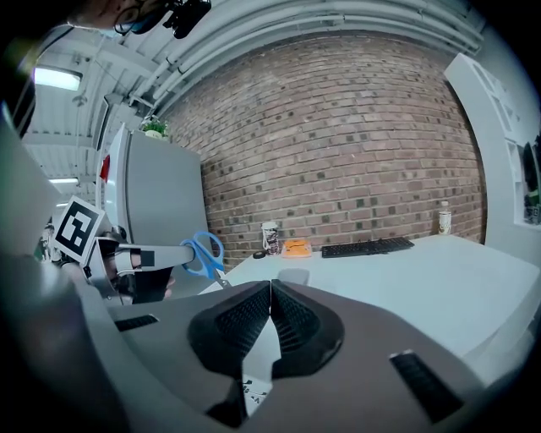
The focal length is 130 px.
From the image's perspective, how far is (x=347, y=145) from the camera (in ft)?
1.833

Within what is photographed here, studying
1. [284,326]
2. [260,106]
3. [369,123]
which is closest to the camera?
[284,326]

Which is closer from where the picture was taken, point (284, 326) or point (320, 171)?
point (284, 326)

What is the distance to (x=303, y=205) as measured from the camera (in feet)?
2.209

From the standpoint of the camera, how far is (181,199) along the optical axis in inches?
25.65

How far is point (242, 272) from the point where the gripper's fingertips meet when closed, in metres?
0.494

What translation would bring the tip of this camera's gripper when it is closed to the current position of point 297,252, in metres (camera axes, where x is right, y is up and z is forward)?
(0.135, -0.119, 0.498)

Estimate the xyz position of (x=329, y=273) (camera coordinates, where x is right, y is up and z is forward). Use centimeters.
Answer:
(21.3, -20.6, 42.2)

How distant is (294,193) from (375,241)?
492mm

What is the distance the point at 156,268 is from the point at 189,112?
148.1 cm

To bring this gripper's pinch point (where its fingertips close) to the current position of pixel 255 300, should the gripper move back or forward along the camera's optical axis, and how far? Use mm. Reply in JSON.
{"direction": "back", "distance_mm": 23}

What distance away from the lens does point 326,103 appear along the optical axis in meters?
0.555

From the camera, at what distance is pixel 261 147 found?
715 millimetres

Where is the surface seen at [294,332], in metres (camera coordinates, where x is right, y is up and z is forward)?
(0.016, -0.079, 0.069)

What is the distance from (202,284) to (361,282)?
0.836m

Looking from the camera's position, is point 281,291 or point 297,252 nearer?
point 281,291

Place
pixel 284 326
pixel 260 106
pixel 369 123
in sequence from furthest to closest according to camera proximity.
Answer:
pixel 260 106 → pixel 369 123 → pixel 284 326

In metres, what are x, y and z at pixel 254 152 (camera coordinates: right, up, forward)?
(-0.104, 0.398, 0.735)

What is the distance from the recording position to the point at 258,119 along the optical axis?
701 millimetres

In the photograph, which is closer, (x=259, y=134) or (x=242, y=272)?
(x=242, y=272)

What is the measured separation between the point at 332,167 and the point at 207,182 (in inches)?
33.14

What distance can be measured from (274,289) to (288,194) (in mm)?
631

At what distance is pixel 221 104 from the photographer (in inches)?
30.66

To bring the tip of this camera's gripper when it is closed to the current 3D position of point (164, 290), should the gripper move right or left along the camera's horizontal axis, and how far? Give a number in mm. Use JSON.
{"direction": "left", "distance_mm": 152}

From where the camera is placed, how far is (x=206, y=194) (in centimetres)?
89.4

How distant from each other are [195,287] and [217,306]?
2.646 feet

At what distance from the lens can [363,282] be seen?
0.322 m
